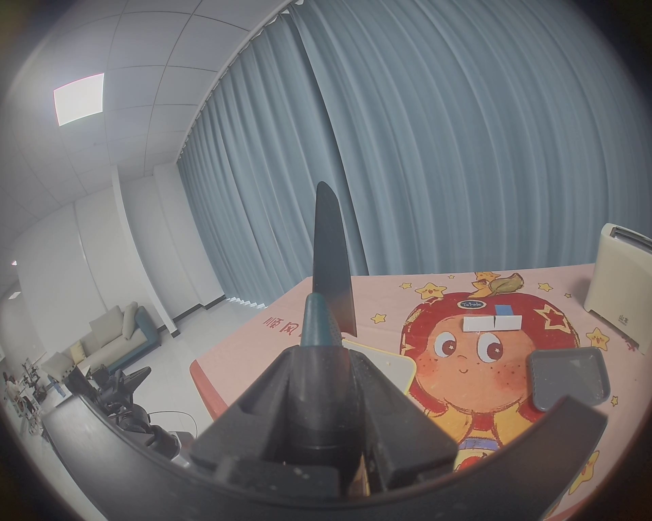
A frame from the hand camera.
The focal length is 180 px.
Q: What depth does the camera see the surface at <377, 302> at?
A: 46.5 centimetres
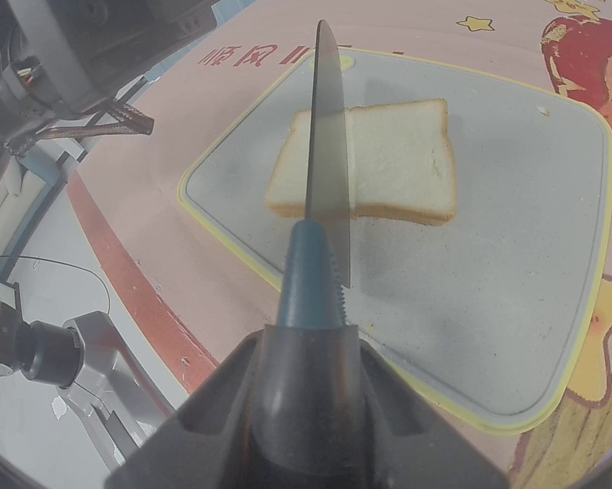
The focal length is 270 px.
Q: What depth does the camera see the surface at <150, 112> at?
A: 28.4 centimetres
